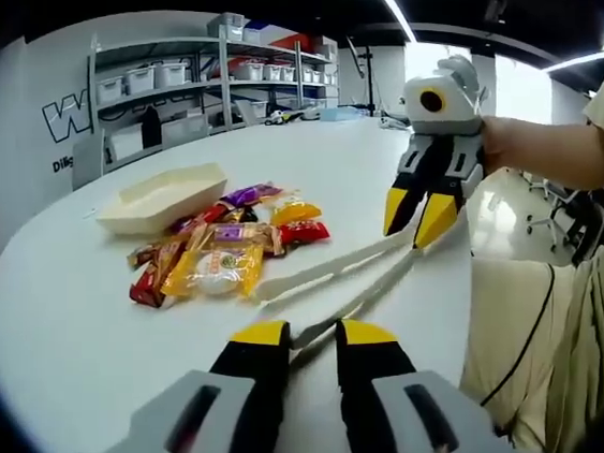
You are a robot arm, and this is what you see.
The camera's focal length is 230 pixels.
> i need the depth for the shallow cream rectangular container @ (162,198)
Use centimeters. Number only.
32.0
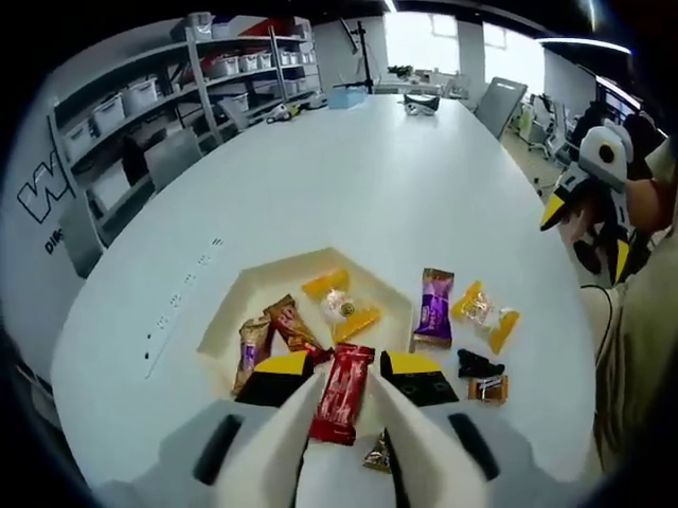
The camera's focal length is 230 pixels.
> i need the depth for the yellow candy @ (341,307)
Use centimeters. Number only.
20.7
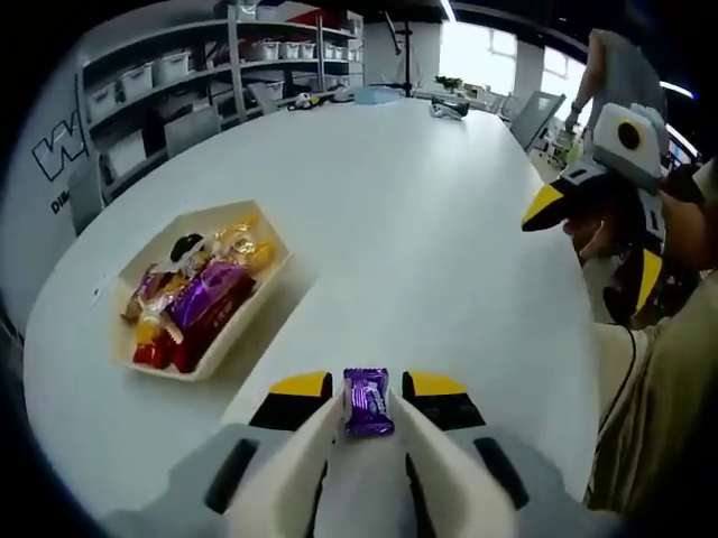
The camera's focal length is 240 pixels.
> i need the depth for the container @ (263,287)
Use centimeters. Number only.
14.7
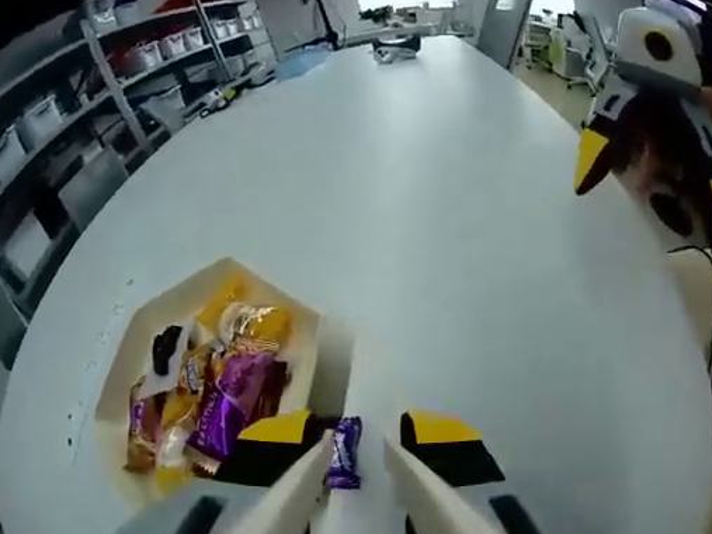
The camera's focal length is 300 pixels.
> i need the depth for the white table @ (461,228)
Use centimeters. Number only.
22.5
